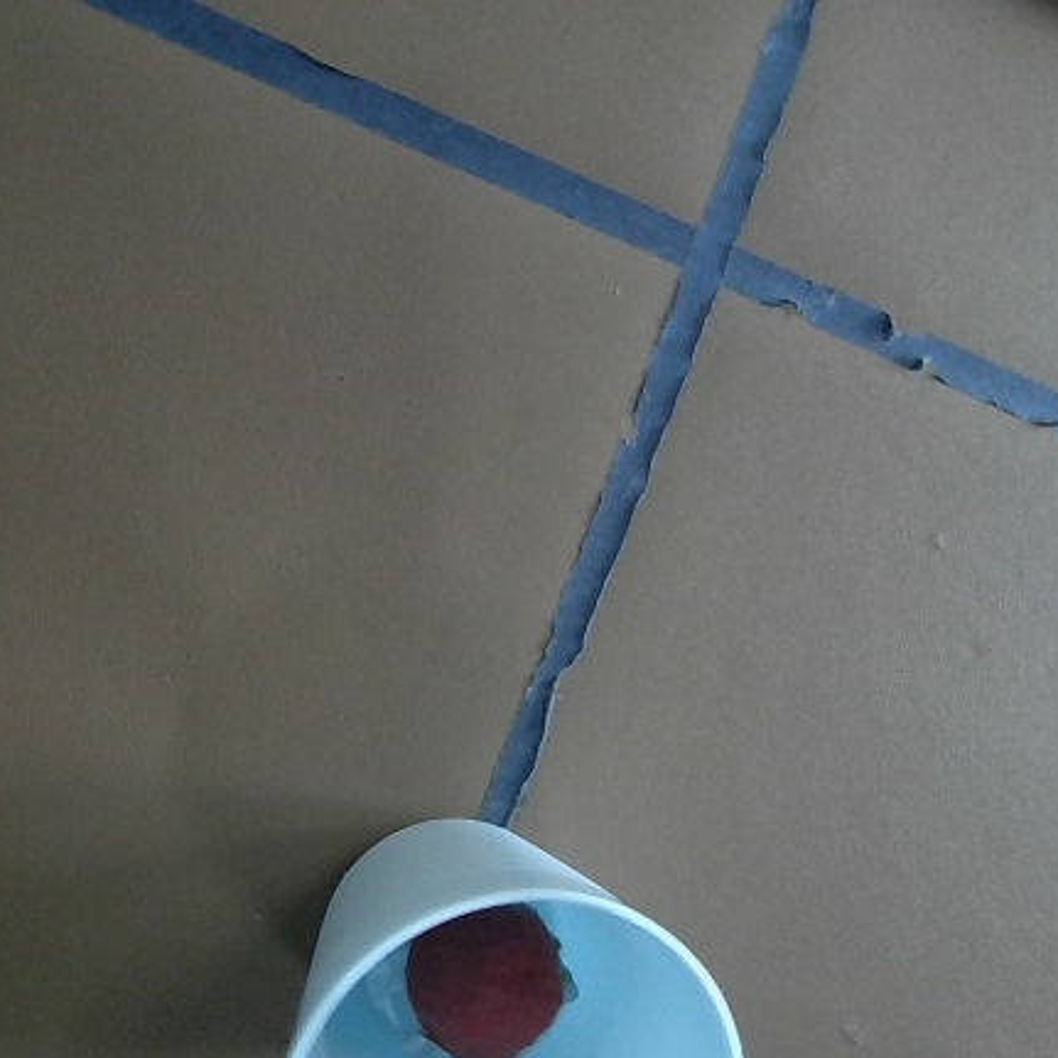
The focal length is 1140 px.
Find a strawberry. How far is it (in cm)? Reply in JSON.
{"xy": [489, 983], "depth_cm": 23.5}
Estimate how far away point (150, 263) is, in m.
0.244
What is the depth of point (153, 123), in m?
0.241
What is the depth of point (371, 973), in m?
0.258
